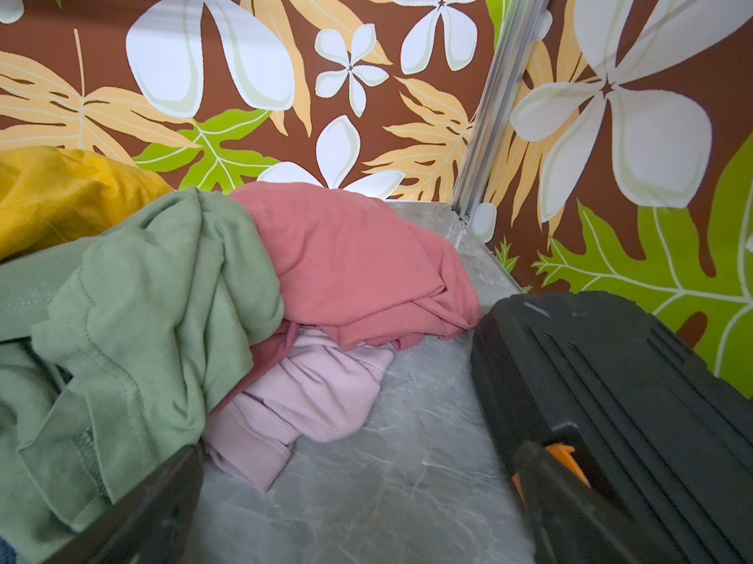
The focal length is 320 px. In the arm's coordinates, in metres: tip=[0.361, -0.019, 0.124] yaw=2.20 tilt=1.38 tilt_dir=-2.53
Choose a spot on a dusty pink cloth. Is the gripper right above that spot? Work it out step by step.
Dusty pink cloth: pixel (312, 398)
Spot straight below the gripper: (342, 526)
Gap right in the picture ≈ -0.018 m
Gap up in the picture ≈ 0.080 m
Picture right, in the arm's axes = (cos(yaw), sin(yaw)) = (cos(2.20), sin(2.20)) = (-0.589, 0.808)
Picture up, in the arm's axes = (-sin(yaw), cos(yaw)) = (-0.808, -0.589)
Move = gap right × picture right + gap up × picture up = -0.018 × (-0.589, 0.808) + 0.080 × (-0.808, -0.589) = (-0.054, -0.062) m
New position = tip + move = (0.361, -0.019) + (-0.054, -0.062) = (0.307, -0.081) m
Length of the move = √((-0.054)² + (-0.062)²) = 0.082 m
Lined up (within 0.02 m)? 0.082 ≥ 0.02, so no
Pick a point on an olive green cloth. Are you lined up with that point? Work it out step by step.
Olive green cloth: pixel (90, 400)
Spot straight below the gripper: (342, 526)
Gap right in the picture ≈ -0.124 m
Gap up in the picture ≈ 0.047 m
Picture right, in the arm's axes = (cos(yaw), sin(yaw)) = (cos(2.20), sin(2.20)) = (-0.589, 0.808)
Picture up, in the arm's axes = (-sin(yaw), cos(yaw)) = (-0.808, -0.589)
Move = gap right × picture right + gap up × picture up = -0.124 × (-0.589, 0.808) + 0.047 × (-0.808, -0.589) = (0.035, -0.128) m
New position = tip + move = (0.361, -0.019) + (0.035, -0.128) = (0.396, -0.147) m
Length of the move = √(0.035² + (-0.128)²) = 0.133 m
Lined up (within 0.02 m)? 0.133 ≥ 0.02, so no
